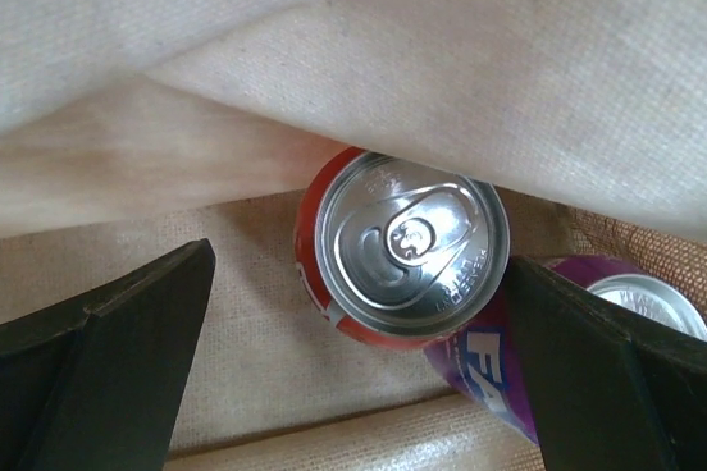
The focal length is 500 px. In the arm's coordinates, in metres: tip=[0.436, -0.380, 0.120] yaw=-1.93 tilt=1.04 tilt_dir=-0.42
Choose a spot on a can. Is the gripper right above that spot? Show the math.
Can: at (404, 241)
Going straight down, the gripper lands at: (356, 259)
Error right in the image ≈ 0.011 m
Error up in the image ≈ 0.004 m
Image right, in the arm's axes = (cos(yaw), sin(yaw)) = (cos(-1.93), sin(-1.93)) = (-0.352, -0.936)
Image up, in the arm's axes = (-sin(yaw), cos(yaw)) = (0.936, -0.352)
Move = error right × image right + error up × image up = 0.011 × (-0.352, -0.936) + 0.004 × (0.936, -0.352) = (0.000, -0.012) m
Goal = tip + move = (0.436, -0.380) + (0.000, -0.012) = (0.436, -0.392) m
Distance to move = √(0.000² + (-0.012)²) = 0.012 m
Lined up (within 0.02 m)? 0.012 < 0.02, so yes
